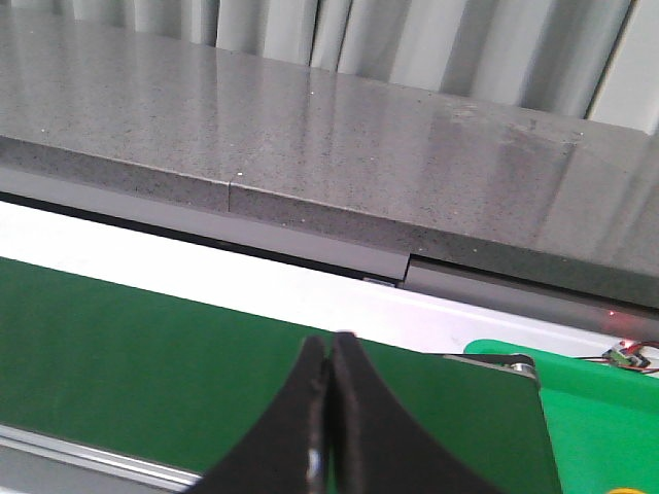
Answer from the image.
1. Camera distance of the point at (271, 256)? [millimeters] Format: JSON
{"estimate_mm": 633}
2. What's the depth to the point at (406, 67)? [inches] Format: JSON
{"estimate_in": 42.9}
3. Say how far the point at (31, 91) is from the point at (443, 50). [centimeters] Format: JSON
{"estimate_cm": 74.0}
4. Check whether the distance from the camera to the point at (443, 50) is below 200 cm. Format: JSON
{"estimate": true}
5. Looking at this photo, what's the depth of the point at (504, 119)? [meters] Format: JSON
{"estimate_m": 0.971}
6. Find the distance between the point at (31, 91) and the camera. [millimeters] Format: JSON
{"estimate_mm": 716}
